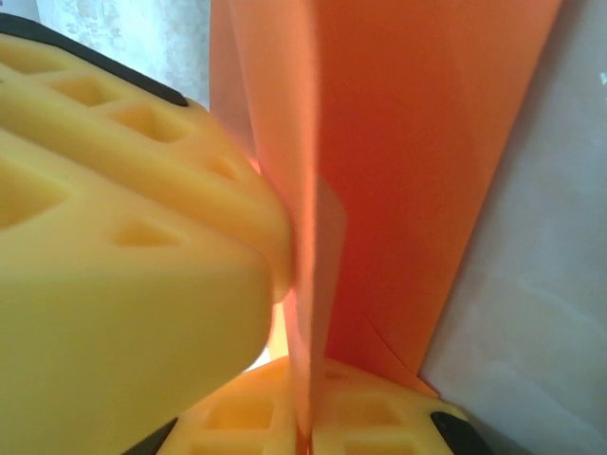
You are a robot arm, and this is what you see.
Depth ordering question: pixel <353, 205> in front of pixel <104, 45> relative to the camera? (yes/no) Answer: Yes
I want to know how far pixel <228, 389> is from pixel <372, 133>. (Unit: centimeters) Leave out the unit. Answer: 5.5
Can you tell if pixel <378, 300> is more than 12 centimeters away from the camera? (yes/no) Answer: No
How far off is pixel <372, 133> from whoever took this picture, in centimeters? Leave out the unit. Answer: 6.2
How far away from the viewer does pixel <391, 243> sit, in centimeters? Leave out the unit. Answer: 6.9
